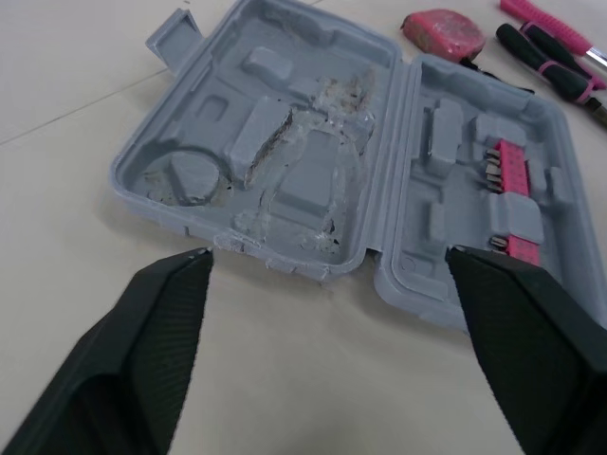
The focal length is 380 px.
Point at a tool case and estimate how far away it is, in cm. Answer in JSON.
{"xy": [300, 149], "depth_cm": 22.0}
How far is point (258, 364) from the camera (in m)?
0.154
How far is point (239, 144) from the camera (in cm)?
21.2
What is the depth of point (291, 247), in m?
0.186
